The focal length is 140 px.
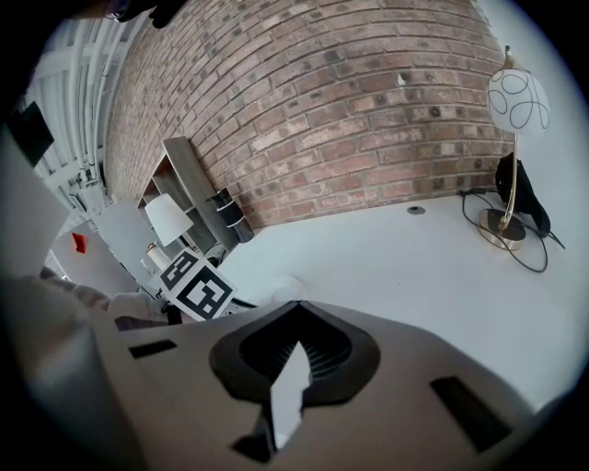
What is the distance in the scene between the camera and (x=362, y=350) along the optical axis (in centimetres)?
4.5

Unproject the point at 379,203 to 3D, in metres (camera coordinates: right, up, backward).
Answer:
(0.290, 0.107, -0.455)

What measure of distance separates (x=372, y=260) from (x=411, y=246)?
104 mm

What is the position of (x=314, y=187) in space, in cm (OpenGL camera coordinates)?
(5.6, 17.0, -49.4)

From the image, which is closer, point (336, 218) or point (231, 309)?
point (231, 309)

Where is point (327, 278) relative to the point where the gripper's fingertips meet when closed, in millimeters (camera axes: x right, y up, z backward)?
(70, -47, -193)

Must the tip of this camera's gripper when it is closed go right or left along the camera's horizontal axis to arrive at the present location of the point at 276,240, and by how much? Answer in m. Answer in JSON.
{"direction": "left", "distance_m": 0.079}

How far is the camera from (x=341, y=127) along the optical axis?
35.2cm

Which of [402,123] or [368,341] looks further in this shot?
[402,123]

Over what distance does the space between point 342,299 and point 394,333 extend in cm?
20.7

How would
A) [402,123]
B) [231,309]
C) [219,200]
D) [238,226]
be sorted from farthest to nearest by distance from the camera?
[238,226]
[219,200]
[402,123]
[231,309]

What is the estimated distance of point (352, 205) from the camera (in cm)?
49.2

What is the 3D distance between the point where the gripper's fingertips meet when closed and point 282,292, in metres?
0.22

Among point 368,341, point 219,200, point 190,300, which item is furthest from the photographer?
point 219,200

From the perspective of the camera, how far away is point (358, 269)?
0.935 feet

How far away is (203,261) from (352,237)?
0.35 meters

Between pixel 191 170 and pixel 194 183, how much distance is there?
0.209ft

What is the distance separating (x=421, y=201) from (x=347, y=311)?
1.700 ft

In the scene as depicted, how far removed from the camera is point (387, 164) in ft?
1.22

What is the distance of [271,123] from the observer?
393 millimetres

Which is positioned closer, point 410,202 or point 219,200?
point 410,202

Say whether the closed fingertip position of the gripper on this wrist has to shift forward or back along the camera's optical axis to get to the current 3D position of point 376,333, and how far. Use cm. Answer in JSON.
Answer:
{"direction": "back", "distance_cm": 5.1}

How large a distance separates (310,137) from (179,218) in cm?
56.2

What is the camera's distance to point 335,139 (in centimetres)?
37.9

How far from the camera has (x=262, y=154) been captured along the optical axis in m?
0.47

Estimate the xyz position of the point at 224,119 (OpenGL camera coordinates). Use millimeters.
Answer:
(-288, 441, -407)

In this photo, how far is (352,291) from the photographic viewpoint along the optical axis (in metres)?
0.25
